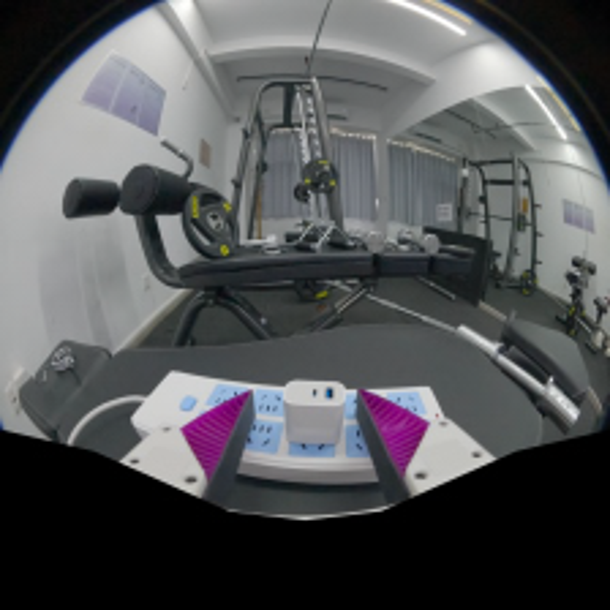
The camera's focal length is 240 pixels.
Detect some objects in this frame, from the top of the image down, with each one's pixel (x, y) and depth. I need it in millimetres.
1. gray curtain: [355, 159], 4000 mm
2. black weight plate: [319, 178], 1859 mm
3. gray curtain: [420, 181], 4174 mm
4. black weight plate: [300, 191], 3212 mm
5. black weight bench: [148, 194], 446 mm
6. black weight plate: [205, 221], 689 mm
7. dumbbell: [374, 241], 793 mm
8. dumbbell: [428, 243], 793 mm
9. black weight plate: [311, 292], 2057 mm
10. white power strip: [178, 398], 203 mm
11. white charger: [311, 409], 153 mm

